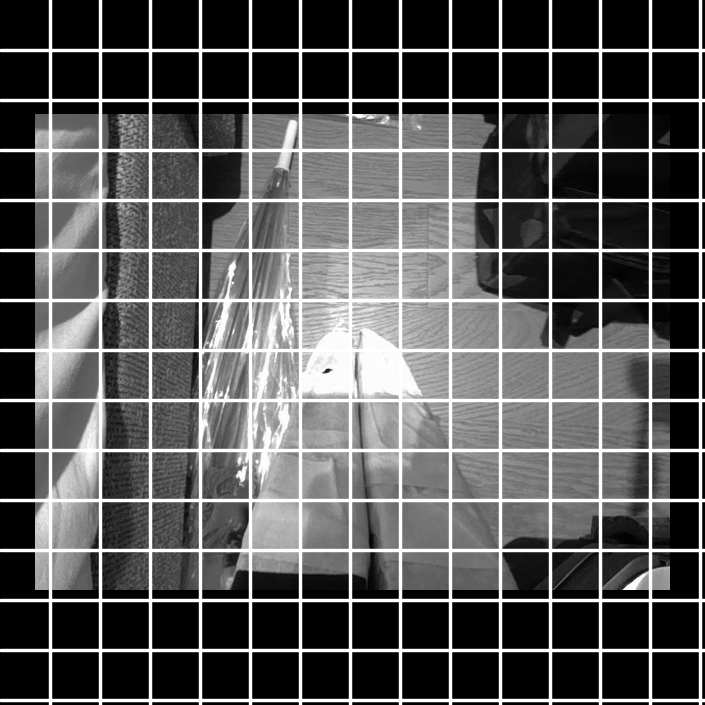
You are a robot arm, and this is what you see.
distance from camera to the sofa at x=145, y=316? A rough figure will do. 36 centimeters
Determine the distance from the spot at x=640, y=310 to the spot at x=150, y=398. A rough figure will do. 58 centimeters
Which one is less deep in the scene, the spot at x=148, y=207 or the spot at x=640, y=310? the spot at x=148, y=207
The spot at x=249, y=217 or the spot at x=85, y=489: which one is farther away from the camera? the spot at x=249, y=217
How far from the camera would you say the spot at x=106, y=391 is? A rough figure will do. 30 centimeters
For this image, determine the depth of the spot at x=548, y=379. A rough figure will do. 65 centimeters
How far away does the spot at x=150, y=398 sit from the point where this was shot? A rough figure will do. 37 centimeters
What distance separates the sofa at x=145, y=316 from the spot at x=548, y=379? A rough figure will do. 48 centimeters
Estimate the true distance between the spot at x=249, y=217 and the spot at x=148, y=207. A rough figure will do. 30 centimeters
